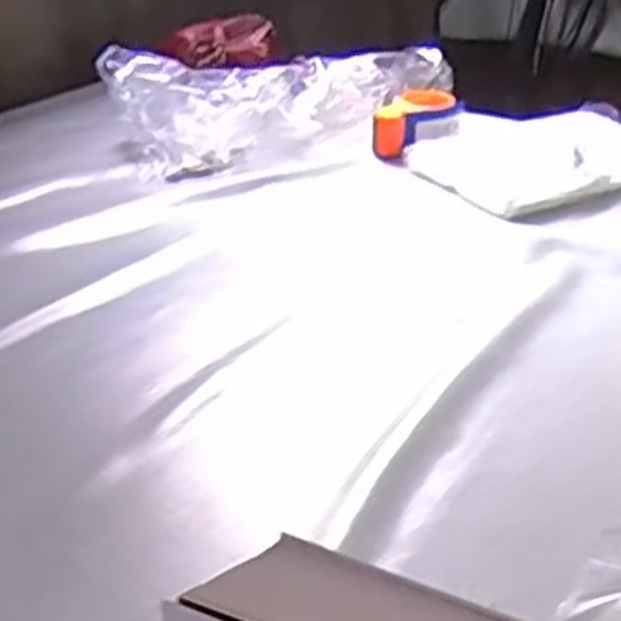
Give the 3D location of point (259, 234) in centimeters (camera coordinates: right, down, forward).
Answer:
(-5.4, -8.2, 110.0)

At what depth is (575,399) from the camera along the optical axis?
806 mm

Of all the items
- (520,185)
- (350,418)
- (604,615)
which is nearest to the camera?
(604,615)

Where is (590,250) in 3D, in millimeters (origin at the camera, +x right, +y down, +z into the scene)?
(316, -68, 1063)

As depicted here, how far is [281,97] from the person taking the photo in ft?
4.400

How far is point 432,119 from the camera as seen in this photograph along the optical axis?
4.421 feet

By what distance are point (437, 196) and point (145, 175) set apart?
1.239ft

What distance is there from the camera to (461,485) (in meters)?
0.709

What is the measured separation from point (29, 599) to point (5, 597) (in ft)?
0.052

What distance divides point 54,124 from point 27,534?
84.0cm

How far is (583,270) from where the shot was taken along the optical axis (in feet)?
3.330

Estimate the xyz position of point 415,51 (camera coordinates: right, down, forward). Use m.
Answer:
(0.155, -0.370, 1.426)

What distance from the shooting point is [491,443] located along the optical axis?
75.4cm

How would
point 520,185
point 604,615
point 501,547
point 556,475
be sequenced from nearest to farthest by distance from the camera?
point 604,615 → point 501,547 → point 556,475 → point 520,185

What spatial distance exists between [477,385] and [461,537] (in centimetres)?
21.3

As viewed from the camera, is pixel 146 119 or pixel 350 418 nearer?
pixel 350 418

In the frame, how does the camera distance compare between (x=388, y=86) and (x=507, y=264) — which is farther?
(x=388, y=86)

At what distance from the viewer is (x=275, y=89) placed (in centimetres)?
134.7

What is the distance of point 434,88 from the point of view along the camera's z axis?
1.416 meters

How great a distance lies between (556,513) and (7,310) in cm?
62.1

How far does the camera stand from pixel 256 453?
771 mm

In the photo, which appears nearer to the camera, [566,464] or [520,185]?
[566,464]

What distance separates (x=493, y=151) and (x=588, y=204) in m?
0.162
